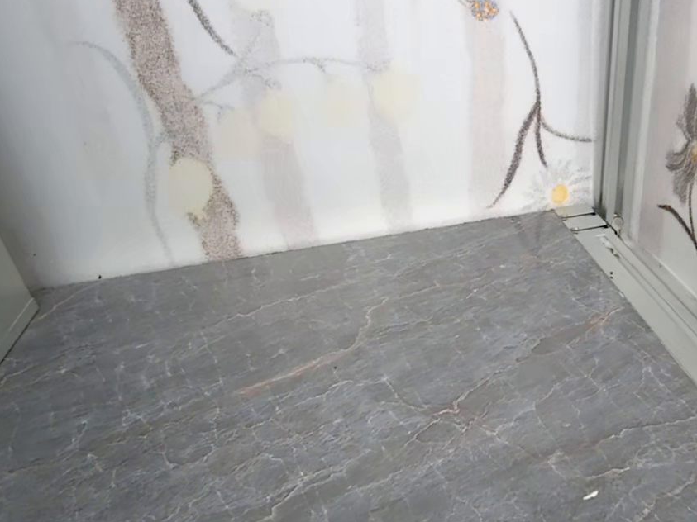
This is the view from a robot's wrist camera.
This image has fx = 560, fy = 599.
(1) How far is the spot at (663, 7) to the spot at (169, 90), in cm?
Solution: The Euclidean distance from the spot at (663, 7) to the spot at (169, 90) measures 42 cm.
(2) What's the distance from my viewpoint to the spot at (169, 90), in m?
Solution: From where the picture was taken, the spot at (169, 90) is about 0.53 m away.
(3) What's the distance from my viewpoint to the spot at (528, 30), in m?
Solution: The depth of the spot at (528, 30) is 0.50 m.
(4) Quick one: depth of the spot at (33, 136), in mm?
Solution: From the viewpoint of this photo, the spot at (33, 136) is 542 mm away.
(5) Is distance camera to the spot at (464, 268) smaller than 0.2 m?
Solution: no
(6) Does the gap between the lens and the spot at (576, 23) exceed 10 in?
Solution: yes
